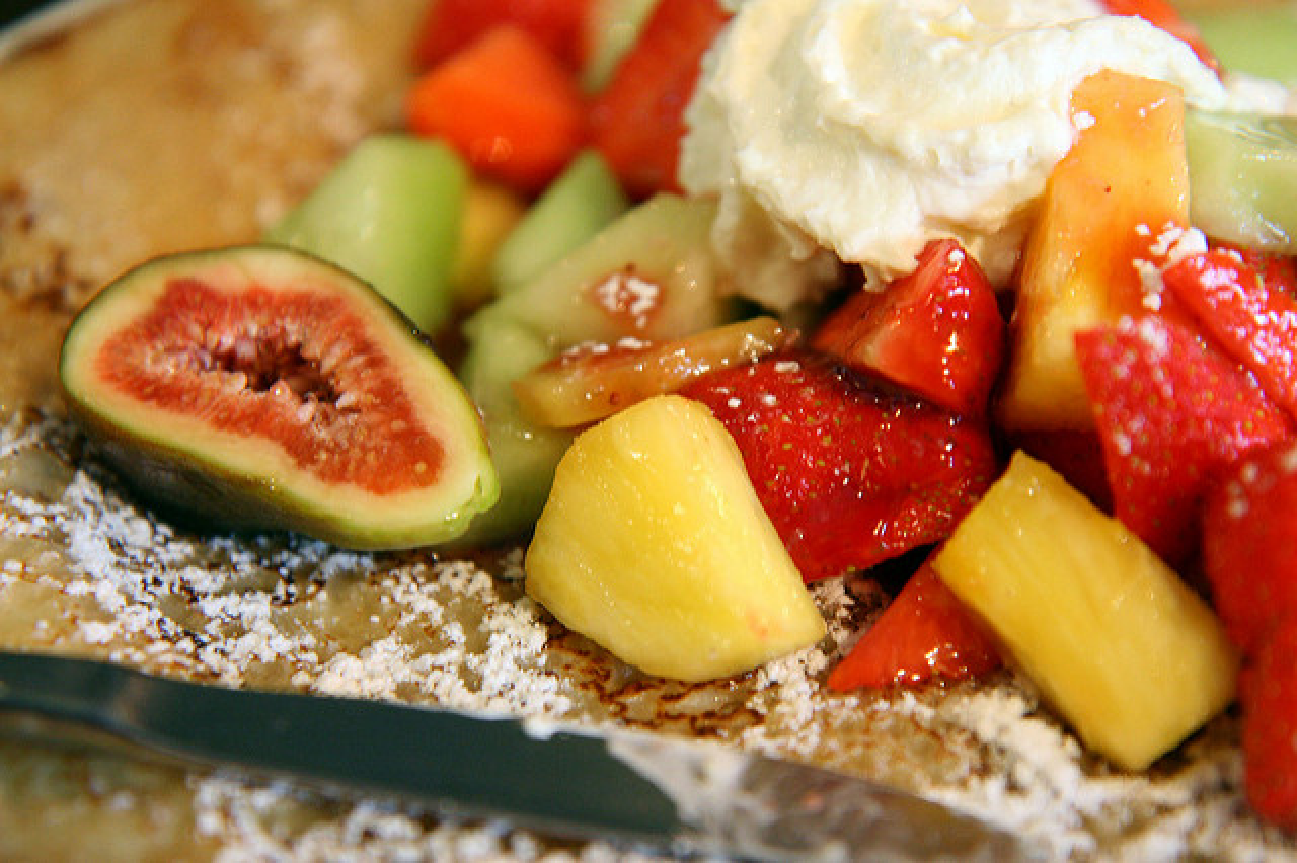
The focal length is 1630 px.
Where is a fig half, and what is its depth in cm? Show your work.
Position in the image: (278, 400)
Edge pixels: (71, 327), (497, 485)
Size in pixels = sqrt((497 - 71)**2 + (485 - 327)**2) = 454 px
Physical size ~ 4.8 cm
Depth = focal length * physical size / size in pixels = 1630 * 4.8 / 454 = 17.2 cm
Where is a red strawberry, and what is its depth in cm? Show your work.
Position in the image: (846, 458)
Edge pixels: (683, 389), (963, 511)
Size in pixels = sqrt((963 - 683)**2 + (511 - 389)**2) = 305 px
Physical size ~ 3.1 cm
Depth = focal length * physical size / size in pixels = 1630 * 3.1 / 305 = 16.6 cm
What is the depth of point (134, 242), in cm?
20.9
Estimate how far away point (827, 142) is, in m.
0.17
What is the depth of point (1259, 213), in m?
0.16
